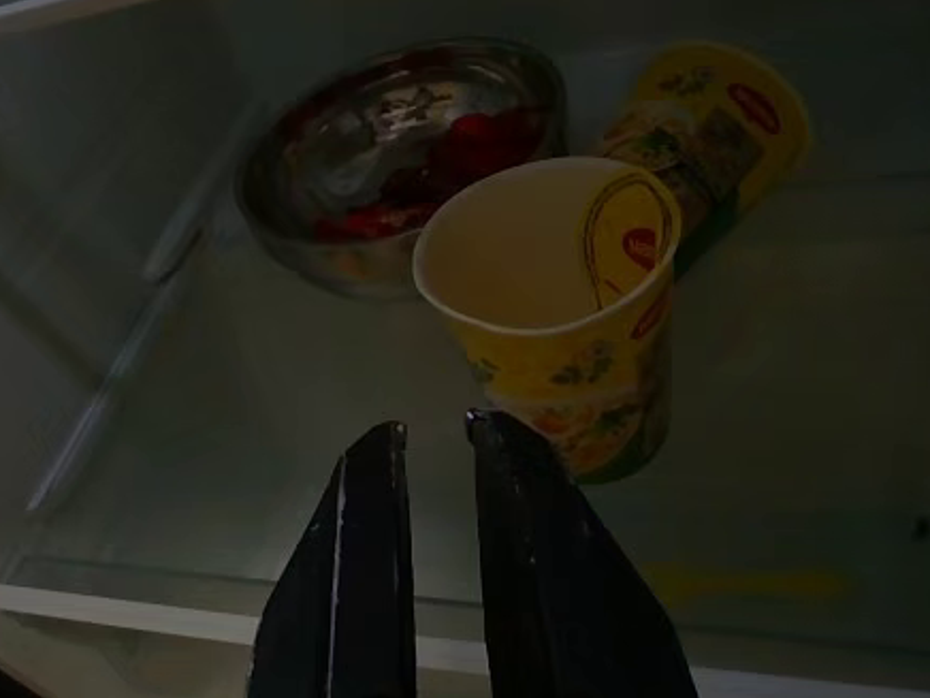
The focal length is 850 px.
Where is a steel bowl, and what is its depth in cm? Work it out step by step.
Location: (397, 163)
Edges: (276, 258), (518, 47)
Size in the image = sqrt((518 - 276)**2 + (258 - 47)**2) = 321 px
Actual size ~ 17.1 cm
Distance from the camera = focal length * actual size / size in the image = 850 * 17.1 / 321 = 45.3 cm
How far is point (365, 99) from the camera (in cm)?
47.6
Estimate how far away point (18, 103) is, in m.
0.42
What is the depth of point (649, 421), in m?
0.31
